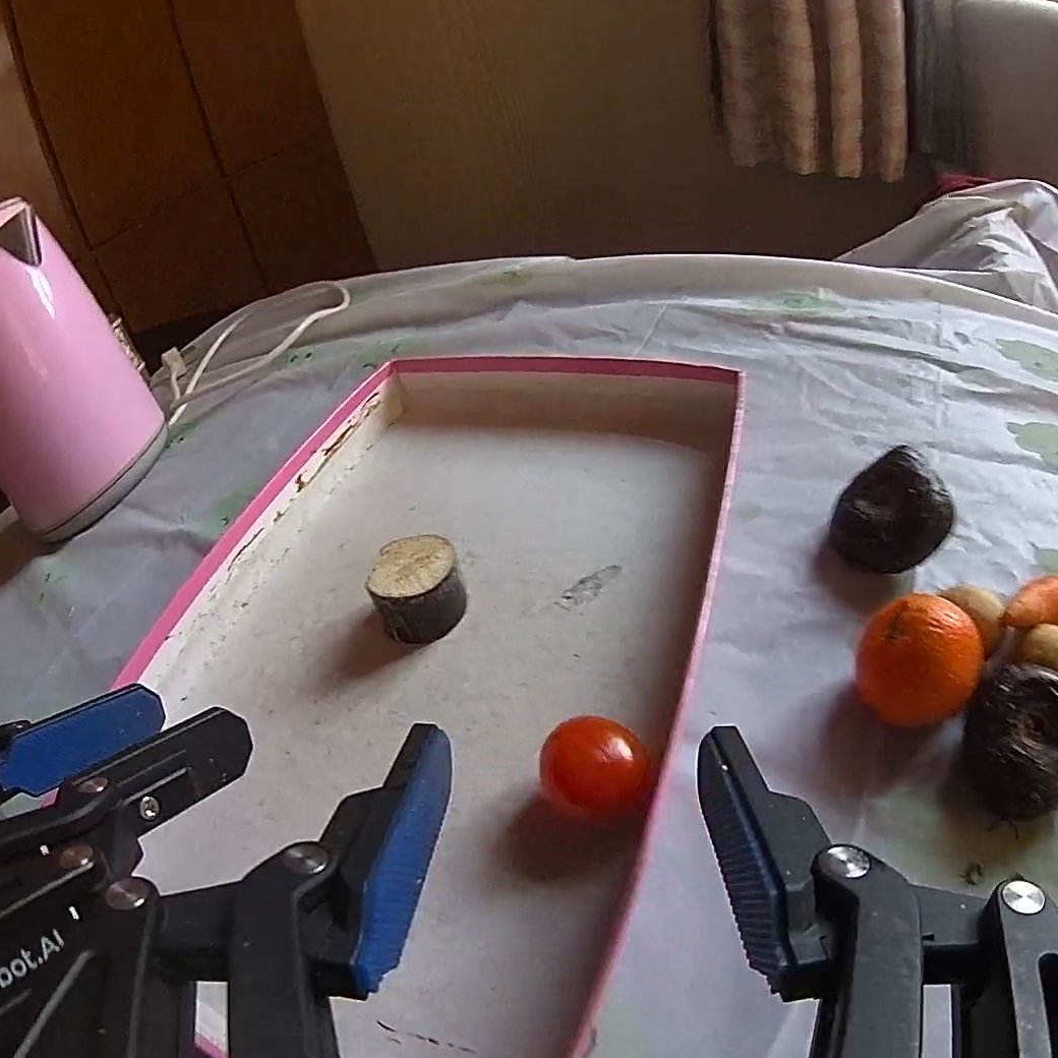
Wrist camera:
Because of the pink-edged tray at <252, 517>, which side of the frame is the risky lane, right or left?
left

To wedge a folded napkin into the gap between the small red tomato at <595, 768> and the cut wooden-looking stub, which side of the small red tomato at <595, 768> should it go against, from the camera's view: left or right?
left

Which edge should a side-to-side scan start from, right or left, if the small red tomato at <595, 768> is meant to come ahead of the cut wooden-looking stub?
right

